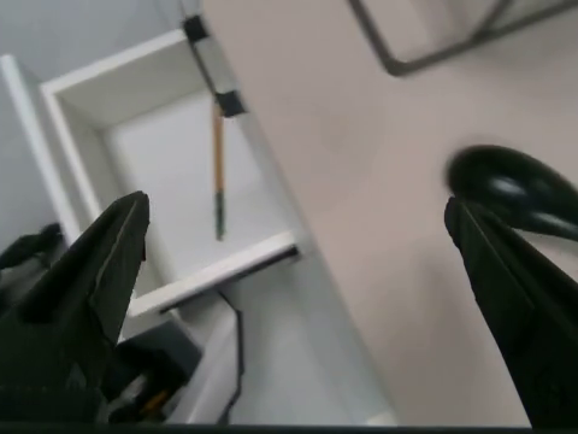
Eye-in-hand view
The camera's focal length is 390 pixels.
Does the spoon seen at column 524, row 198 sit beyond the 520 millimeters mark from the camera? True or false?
false

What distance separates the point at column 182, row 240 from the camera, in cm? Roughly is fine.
62 centimeters

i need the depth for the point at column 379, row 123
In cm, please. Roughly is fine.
25 centimeters

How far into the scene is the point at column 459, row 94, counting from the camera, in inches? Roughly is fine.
10 inches

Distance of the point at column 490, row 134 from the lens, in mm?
259 millimeters

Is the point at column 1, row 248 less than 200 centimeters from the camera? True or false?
true

